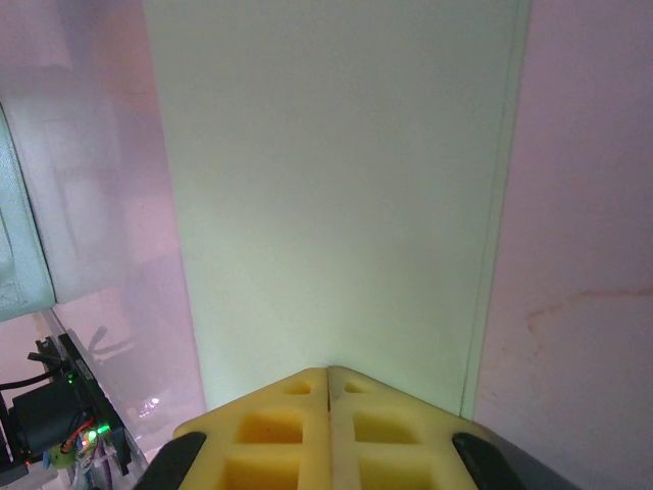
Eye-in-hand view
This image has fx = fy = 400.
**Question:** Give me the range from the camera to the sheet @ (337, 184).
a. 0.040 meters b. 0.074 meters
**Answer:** b

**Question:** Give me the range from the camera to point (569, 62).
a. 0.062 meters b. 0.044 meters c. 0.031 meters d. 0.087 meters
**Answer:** b

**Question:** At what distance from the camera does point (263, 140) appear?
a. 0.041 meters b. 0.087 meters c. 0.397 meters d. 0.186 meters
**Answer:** b

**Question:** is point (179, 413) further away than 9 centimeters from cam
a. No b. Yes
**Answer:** b

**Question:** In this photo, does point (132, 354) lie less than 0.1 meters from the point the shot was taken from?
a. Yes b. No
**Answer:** b

